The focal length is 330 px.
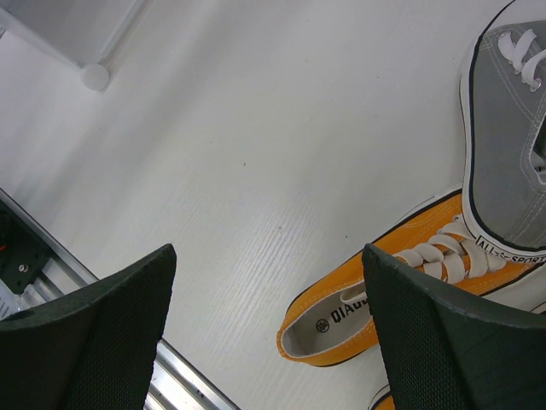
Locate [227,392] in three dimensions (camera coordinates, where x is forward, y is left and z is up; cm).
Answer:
(32.4, 4.3, -18.2)

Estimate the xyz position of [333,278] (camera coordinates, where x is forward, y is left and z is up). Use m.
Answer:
(0.273, -0.050, -0.059)

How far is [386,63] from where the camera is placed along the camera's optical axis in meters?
0.348

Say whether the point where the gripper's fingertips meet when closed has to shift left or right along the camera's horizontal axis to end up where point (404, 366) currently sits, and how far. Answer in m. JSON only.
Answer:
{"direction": "right", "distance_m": 0.043}

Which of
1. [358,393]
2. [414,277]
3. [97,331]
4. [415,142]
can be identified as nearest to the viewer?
[97,331]

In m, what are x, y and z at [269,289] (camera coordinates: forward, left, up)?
(0.334, 0.003, -0.083)

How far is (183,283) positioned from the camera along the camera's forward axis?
0.365 m

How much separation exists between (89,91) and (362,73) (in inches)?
14.98

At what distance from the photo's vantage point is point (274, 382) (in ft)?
1.027

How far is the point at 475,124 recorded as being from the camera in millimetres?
256

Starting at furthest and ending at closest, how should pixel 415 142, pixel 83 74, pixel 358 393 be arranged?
pixel 83 74
pixel 415 142
pixel 358 393

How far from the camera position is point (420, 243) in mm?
259

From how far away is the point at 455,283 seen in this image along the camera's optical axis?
0.237 metres

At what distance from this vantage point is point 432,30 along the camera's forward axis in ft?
1.118

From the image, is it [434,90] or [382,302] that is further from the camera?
[434,90]

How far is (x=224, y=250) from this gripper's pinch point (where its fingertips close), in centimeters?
21.6

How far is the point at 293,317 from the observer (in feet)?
0.838

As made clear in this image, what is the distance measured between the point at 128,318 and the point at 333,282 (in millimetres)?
195

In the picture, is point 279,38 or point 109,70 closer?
point 279,38

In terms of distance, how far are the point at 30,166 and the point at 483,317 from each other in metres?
0.578

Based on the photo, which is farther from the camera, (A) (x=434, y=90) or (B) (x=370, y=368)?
(A) (x=434, y=90)

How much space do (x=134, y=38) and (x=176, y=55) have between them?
0.085 meters

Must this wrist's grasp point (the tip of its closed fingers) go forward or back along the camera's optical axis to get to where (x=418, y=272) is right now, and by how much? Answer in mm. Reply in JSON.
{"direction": "back", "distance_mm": 41}

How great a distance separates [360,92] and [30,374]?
35.4 centimetres

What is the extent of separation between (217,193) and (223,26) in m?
0.222

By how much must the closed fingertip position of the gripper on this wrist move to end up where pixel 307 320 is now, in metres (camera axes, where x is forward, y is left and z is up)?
(0.130, -0.032, -0.075)

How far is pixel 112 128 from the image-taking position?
447 mm
